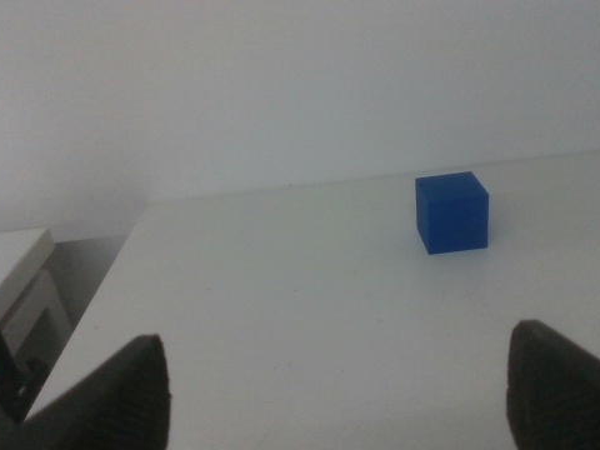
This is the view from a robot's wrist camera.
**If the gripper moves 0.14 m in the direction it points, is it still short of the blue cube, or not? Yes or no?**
Yes

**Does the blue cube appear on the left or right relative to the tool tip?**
Right, I think.

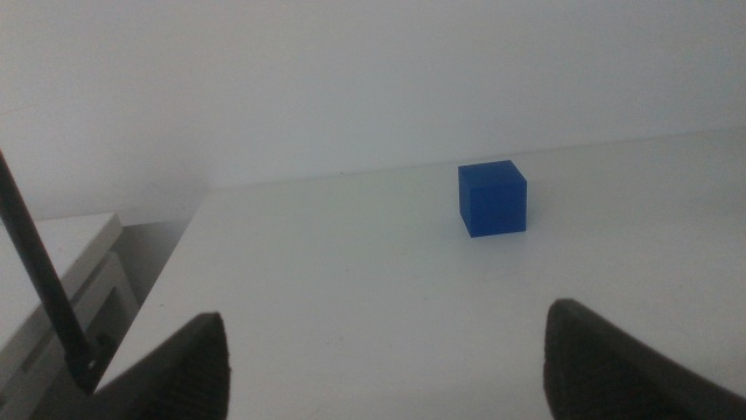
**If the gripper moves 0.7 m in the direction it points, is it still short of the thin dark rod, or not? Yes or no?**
No

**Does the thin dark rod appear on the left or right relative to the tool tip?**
Left, I think.

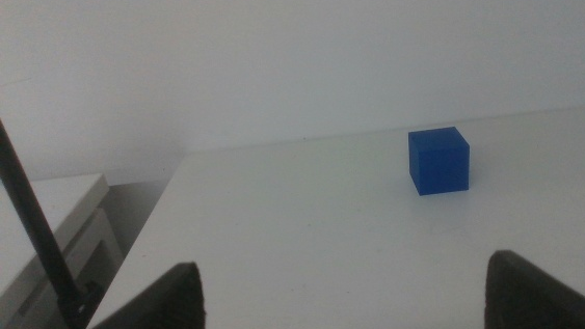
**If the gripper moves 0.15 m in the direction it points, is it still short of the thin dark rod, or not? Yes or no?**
Yes

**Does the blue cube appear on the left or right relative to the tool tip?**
Right, I think.

